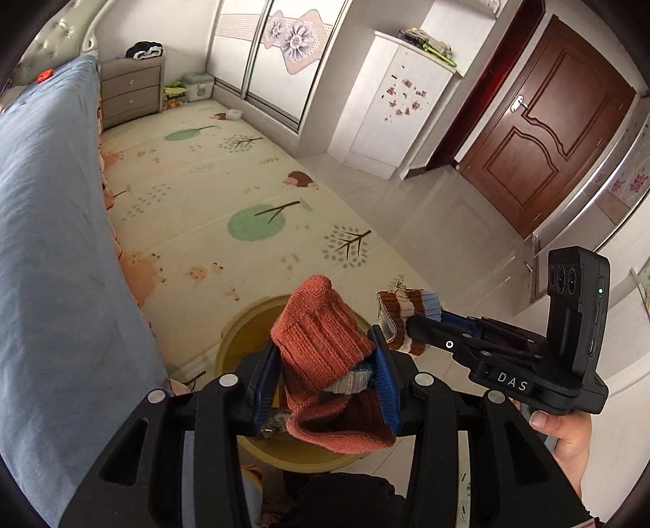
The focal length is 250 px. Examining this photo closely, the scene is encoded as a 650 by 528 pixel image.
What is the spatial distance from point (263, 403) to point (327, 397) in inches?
1.09

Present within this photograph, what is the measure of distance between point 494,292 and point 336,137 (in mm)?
1168

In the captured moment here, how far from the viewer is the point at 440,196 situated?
147.3 centimetres

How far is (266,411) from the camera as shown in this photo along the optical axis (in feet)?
0.244

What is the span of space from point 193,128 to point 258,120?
1.201 feet

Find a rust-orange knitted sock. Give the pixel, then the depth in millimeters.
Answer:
(320,337), 93 millimeters

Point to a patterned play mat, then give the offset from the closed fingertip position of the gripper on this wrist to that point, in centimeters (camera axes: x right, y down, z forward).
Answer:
[211,182], offset (-44.7, -38.2, 73.3)

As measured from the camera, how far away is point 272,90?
1055mm

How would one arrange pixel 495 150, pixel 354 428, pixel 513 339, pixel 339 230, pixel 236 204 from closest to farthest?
pixel 354 428, pixel 513 339, pixel 236 204, pixel 339 230, pixel 495 150

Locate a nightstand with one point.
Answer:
(130, 91)

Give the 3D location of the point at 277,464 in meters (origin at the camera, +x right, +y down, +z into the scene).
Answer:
(-0.064, 0.253, 0.253)

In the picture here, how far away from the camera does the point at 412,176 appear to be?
148.8 cm

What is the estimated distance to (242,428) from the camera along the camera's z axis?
6.2 centimetres

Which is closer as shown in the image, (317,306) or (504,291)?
(317,306)

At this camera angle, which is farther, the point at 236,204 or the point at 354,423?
the point at 236,204

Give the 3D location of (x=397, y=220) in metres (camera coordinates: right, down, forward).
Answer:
(0.333, -0.239, 1.123)

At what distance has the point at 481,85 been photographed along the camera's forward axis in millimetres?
1219

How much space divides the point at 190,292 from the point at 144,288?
14.3cm

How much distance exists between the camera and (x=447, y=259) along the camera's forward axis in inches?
43.22

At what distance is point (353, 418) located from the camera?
0.093 meters
